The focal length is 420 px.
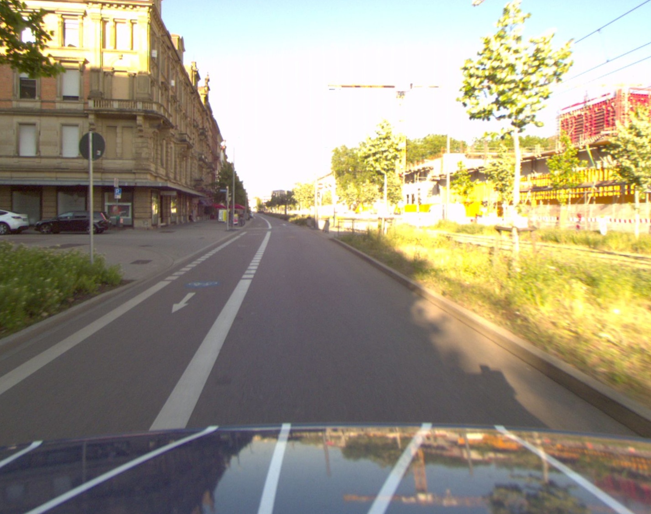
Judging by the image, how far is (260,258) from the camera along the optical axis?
13804mm

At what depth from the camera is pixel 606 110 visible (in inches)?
1512

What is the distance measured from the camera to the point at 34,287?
6.42 m

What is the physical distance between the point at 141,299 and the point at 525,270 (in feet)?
22.9

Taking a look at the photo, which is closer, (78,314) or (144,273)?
(78,314)

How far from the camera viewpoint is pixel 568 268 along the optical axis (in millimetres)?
8311

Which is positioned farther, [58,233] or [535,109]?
[58,233]

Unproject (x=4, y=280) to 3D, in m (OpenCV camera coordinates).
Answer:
(-5.11, 0.37, 6.15)

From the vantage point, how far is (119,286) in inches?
328

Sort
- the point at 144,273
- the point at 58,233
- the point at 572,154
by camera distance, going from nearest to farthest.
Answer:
the point at 144,273 < the point at 58,233 < the point at 572,154

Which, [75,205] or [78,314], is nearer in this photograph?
[78,314]

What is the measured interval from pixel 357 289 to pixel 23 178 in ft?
94.4

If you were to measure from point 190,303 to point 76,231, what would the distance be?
20935 millimetres

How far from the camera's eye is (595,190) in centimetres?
4035

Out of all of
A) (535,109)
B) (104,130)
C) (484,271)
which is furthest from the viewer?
(104,130)

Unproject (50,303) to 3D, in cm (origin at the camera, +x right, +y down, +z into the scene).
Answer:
(-408, 69, 584)

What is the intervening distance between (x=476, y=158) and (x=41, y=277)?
73772 millimetres

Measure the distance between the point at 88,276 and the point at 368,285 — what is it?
18.4 ft

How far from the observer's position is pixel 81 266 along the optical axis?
320 inches

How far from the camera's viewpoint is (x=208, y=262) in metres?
12.9

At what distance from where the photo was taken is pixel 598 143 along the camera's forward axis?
3750 cm

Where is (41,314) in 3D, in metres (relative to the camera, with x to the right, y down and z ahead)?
(-4.04, 0.80, 5.60)

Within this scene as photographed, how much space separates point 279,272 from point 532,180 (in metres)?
46.2
